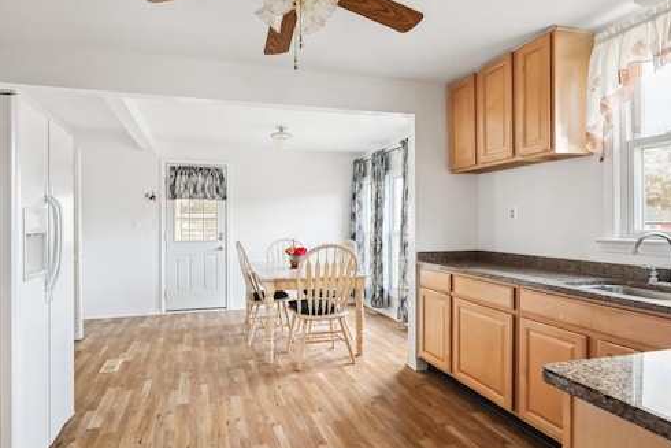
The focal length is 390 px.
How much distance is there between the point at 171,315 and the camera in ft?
16.1

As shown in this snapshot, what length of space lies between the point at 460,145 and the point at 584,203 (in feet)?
3.22

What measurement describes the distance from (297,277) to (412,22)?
207 cm

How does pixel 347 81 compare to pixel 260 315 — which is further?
pixel 260 315

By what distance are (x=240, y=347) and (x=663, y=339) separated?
3137mm

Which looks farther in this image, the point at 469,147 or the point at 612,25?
the point at 469,147

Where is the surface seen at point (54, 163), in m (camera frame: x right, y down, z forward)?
(-1.51, -0.32, 1.98)

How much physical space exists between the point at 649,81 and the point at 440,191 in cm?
145

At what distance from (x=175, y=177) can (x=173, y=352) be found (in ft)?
8.11

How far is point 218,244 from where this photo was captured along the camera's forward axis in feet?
17.5

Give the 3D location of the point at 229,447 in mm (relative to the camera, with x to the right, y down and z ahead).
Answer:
(-581, 1206, 2058)

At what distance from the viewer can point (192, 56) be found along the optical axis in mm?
2671

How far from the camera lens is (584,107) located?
2502 mm

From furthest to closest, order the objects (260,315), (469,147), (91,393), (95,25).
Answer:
1. (260,315)
2. (469,147)
3. (91,393)
4. (95,25)

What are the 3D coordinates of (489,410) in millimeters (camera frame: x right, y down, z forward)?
(971, 1193, 2577)

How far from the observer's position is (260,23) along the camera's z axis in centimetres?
227

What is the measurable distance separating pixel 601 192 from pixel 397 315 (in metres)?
2.81

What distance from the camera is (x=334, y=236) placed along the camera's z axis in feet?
19.6

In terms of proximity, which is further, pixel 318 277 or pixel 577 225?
pixel 318 277

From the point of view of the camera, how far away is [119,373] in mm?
2996

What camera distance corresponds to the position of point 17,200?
1.58 metres

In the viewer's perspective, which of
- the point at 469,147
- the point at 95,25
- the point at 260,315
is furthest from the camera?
the point at 260,315

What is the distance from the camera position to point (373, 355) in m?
3.57
